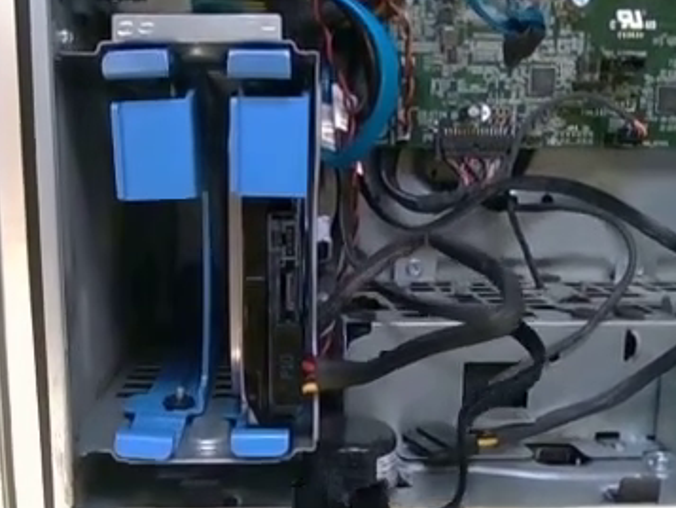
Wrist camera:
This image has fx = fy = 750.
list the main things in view metal drive bay, blue brackets, hard drive, cables, green circuit board, metal case
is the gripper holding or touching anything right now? no, no gripper visible
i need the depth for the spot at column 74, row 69 7.8 inches
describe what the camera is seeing The inside of an open computer case, with blue plastic brackets in a metal bay on the left and black cables running below a green circuit board on the right.
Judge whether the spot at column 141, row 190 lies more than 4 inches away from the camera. Yes
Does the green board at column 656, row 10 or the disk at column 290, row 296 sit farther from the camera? The green board
